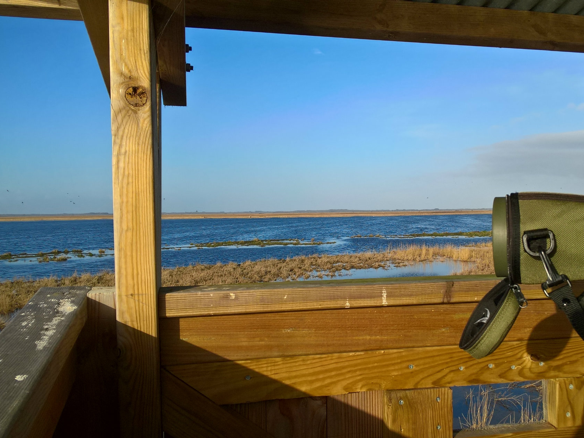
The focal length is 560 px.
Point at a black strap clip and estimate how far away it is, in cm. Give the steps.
Location: (543, 254)
Edge pixels: (533, 229), (556, 286)
Apparent size = √((556 - 533)² + (286 - 229)²) = 61 px
Real size ≈ 6.5 cm
Distance = focal length · real size / apparent size = 560 · 6.5 / 61 = 59.7 cm
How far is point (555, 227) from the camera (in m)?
0.60
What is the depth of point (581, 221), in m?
0.60
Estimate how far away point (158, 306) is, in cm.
89.3
